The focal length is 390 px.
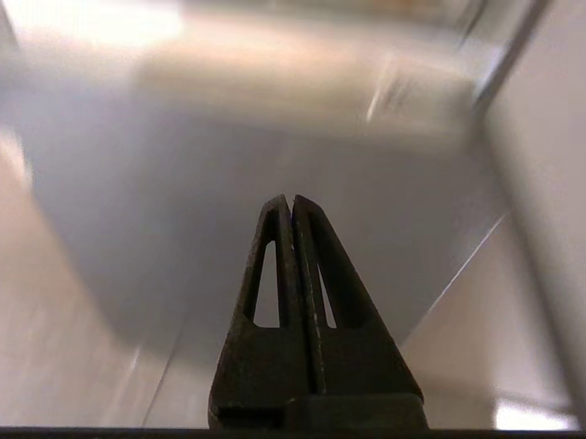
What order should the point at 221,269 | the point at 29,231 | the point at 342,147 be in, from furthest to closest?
the point at 29,231 > the point at 221,269 > the point at 342,147

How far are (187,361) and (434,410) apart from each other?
2.005ft

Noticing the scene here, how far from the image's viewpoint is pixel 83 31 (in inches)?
16.83

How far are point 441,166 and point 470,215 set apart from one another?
0.073m

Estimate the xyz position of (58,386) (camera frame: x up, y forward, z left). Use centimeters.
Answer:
(-40.5, 91.4, 56.8)

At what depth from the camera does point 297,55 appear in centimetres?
40.9

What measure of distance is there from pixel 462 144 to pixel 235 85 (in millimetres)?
228

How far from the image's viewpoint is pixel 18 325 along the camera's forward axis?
99.4cm

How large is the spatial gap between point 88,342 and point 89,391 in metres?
0.125

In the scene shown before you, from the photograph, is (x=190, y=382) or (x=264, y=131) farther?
(x=190, y=382)

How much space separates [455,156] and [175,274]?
1.472 ft

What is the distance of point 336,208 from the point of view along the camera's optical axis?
44.9 cm

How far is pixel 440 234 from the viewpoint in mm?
450

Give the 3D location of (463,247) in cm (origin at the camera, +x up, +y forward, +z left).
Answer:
(-3.2, 46.0, -18.8)

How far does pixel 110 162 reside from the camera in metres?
0.467

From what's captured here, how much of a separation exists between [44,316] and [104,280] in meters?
0.478

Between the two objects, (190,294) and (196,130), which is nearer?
(196,130)

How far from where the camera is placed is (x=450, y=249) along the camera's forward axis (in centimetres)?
46.5

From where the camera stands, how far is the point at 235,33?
40.6 cm

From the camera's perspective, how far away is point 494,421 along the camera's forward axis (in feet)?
3.241

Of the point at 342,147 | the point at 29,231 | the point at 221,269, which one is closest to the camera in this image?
the point at 342,147

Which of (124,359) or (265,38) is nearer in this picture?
(265,38)

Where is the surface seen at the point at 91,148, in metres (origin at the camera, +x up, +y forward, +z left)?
(0.085, 0.455, 0.239)
